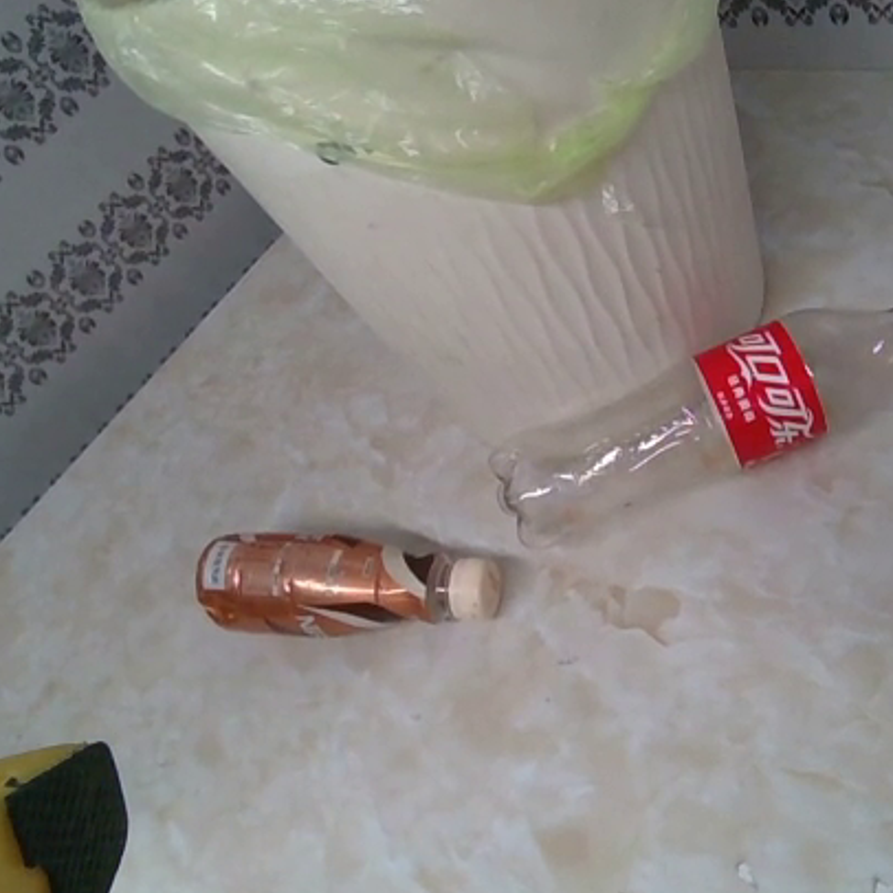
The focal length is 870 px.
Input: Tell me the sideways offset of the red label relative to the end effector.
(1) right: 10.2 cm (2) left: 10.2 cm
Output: 1
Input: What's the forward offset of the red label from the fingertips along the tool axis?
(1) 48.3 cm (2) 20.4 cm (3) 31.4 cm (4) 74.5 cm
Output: 3
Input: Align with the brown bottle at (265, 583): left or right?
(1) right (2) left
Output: 2
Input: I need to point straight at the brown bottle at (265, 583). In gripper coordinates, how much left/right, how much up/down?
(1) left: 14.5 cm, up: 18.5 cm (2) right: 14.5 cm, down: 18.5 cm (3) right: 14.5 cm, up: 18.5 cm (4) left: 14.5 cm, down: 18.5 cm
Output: 4
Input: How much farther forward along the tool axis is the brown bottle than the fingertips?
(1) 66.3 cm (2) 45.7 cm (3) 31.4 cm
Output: 3
